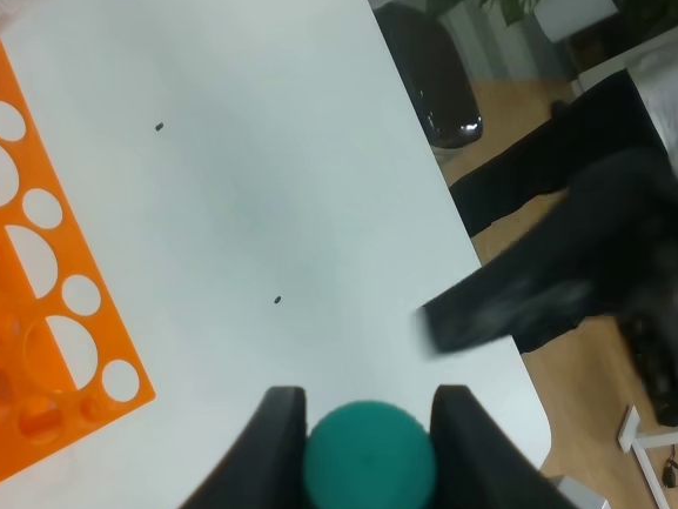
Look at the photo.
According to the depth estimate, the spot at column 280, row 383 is 362 mm from the camera.
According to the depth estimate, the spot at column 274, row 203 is 402 mm from the camera.
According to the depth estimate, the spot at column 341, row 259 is 428 mm from the camera.
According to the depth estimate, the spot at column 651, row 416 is 2853 mm from the camera.
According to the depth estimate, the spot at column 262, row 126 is 415 mm from the camera.
